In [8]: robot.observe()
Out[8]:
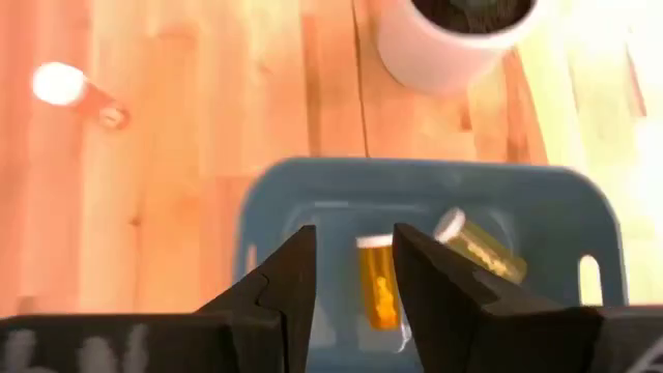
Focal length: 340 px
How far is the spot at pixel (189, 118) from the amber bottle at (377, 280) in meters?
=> 0.191 meters
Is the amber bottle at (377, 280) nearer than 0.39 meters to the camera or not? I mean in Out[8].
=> yes
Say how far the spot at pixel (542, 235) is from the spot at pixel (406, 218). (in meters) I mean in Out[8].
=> 0.090 meters
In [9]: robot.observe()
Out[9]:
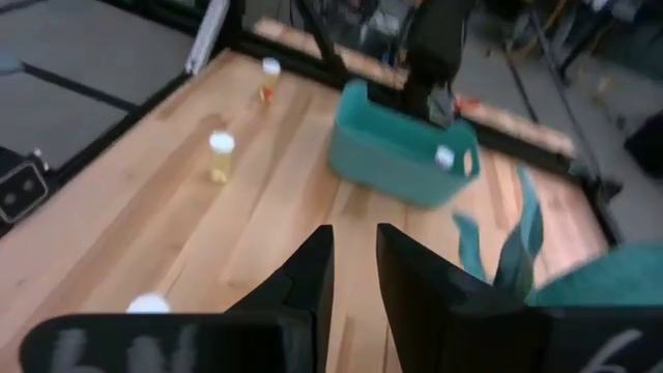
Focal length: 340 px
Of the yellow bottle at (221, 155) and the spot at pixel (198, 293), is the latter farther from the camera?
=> no
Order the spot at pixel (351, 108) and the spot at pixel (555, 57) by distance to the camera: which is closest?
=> the spot at pixel (351, 108)
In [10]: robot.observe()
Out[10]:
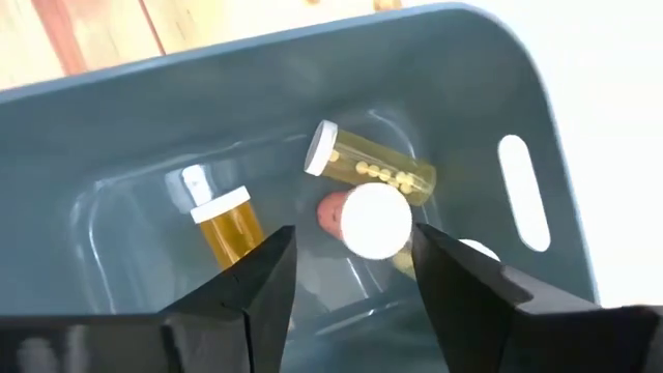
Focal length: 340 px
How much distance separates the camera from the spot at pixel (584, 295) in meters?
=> 0.118 meters
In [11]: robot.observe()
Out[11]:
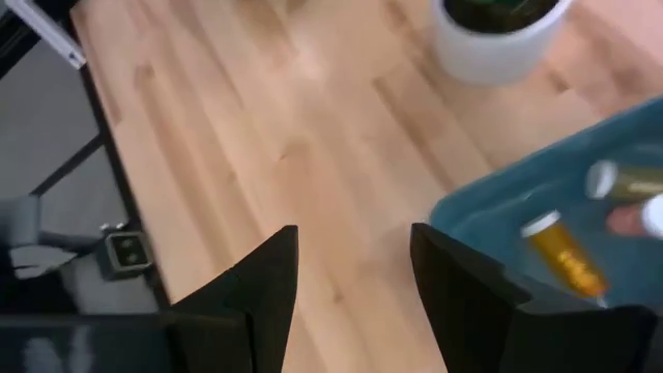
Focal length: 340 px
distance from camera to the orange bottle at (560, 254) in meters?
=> 0.250 meters
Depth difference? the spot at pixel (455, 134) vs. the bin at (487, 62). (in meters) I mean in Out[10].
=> 0.033 meters
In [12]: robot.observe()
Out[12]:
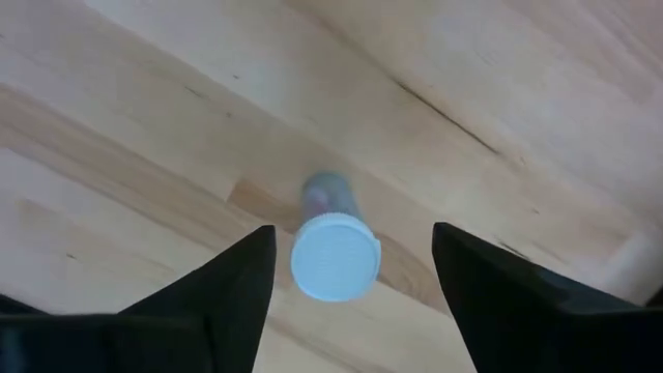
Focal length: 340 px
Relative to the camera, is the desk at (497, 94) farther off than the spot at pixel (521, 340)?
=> yes
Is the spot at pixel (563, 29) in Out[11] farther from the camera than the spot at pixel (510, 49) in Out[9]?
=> no
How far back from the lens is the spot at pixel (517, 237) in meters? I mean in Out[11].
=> 0.272 meters
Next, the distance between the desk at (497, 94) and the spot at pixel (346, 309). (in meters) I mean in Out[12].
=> 0.125 meters
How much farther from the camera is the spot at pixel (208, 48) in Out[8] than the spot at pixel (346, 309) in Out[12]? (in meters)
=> 0.105 meters
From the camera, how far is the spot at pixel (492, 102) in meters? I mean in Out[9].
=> 2.909 meters
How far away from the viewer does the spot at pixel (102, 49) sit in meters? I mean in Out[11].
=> 0.499 meters
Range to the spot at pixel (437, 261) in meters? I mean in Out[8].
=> 0.077 meters
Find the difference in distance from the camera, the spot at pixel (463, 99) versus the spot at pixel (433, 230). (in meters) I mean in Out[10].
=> 0.042 meters
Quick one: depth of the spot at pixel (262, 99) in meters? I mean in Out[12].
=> 0.146 meters
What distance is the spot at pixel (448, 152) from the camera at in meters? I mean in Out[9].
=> 0.473 meters
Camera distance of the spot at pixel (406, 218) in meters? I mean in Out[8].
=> 0.254 meters
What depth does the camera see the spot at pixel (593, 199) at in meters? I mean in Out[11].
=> 0.258 meters
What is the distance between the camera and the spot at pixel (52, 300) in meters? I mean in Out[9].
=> 0.274 meters
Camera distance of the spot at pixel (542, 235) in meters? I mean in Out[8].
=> 0.226 meters
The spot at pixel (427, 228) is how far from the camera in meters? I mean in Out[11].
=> 0.101 meters
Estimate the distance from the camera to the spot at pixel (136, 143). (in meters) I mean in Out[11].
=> 0.444 meters
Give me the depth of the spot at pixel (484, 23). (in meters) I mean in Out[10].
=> 0.110 meters
